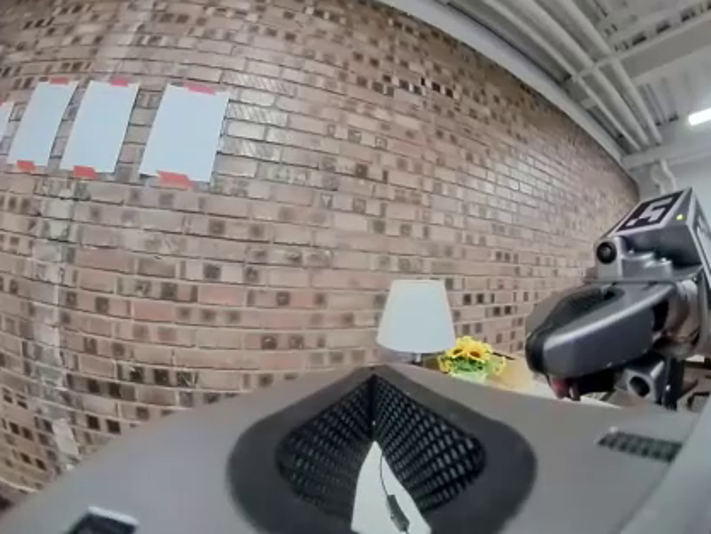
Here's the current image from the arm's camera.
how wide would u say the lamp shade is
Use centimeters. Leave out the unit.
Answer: 17.4
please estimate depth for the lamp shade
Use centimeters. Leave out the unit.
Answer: 59.2
